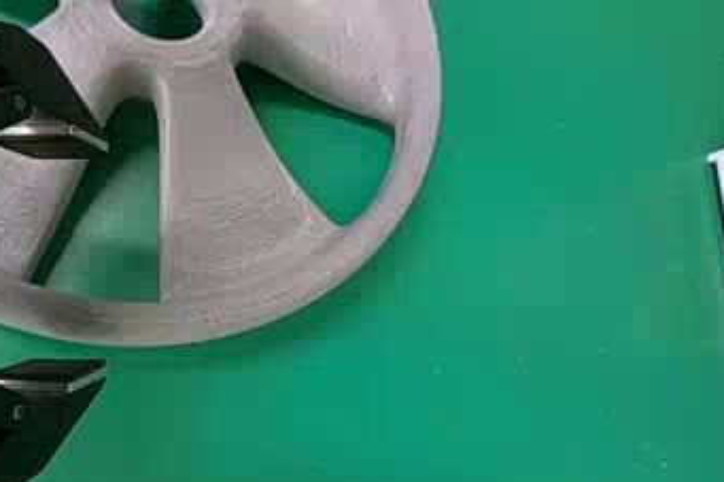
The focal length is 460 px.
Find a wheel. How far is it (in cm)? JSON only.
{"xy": [260, 255], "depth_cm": 21.6}
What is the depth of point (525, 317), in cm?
28.8
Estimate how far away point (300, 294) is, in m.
0.20
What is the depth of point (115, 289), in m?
0.20
